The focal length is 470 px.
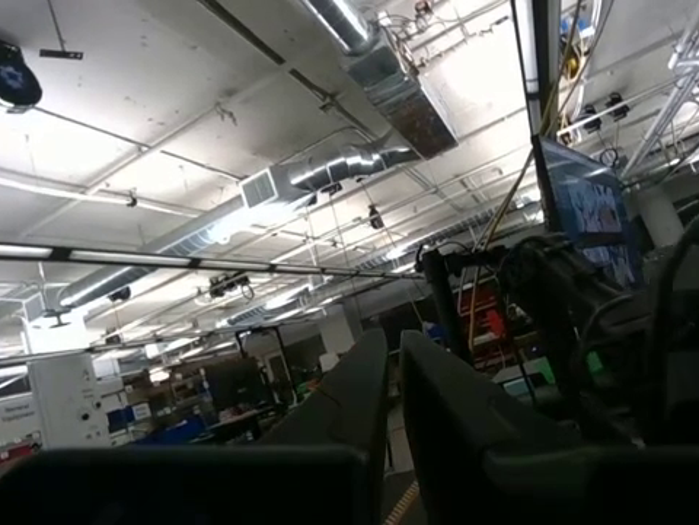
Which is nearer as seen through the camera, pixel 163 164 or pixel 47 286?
pixel 163 164

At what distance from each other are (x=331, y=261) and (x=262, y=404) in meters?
1.811

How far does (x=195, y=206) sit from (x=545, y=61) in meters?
2.842

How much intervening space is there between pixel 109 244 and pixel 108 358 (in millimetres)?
1451

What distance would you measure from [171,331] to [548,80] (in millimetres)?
4256

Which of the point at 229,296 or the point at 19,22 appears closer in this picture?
the point at 19,22

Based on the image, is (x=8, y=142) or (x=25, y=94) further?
(x=8, y=142)

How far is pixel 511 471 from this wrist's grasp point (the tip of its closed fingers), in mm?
61

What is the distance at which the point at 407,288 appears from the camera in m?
4.975

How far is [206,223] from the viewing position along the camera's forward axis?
3712mm

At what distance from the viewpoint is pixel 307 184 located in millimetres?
3542

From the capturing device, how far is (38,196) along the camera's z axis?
3.036 metres

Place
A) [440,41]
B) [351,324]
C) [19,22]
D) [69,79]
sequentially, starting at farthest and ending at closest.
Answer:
[351,324] > [440,41] > [69,79] > [19,22]

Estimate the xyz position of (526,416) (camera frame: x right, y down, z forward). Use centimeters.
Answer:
(2.4, 2.1, 6.4)

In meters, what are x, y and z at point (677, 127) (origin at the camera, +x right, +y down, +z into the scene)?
(3.257, -1.337, 4.631)

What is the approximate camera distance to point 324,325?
16.196 ft

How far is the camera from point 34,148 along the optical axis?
2639mm

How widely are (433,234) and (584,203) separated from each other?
13.654ft

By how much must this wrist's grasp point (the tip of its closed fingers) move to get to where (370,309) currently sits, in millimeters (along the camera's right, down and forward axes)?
(209, 476, 4831)

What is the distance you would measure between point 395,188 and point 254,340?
2.148 m

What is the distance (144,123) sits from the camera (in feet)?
9.030

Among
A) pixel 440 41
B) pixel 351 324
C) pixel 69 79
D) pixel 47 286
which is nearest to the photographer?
pixel 69 79

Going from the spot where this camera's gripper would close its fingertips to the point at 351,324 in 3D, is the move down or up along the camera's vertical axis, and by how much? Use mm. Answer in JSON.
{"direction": "down", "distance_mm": 624}

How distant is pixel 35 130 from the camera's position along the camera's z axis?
98.81 inches

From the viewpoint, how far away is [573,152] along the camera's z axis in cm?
106.3

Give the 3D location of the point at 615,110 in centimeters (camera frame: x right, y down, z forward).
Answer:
(248.3, -142.3, 437.6)

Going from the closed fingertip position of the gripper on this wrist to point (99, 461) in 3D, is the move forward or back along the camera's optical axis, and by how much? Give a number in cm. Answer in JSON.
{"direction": "back", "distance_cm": 7.6}
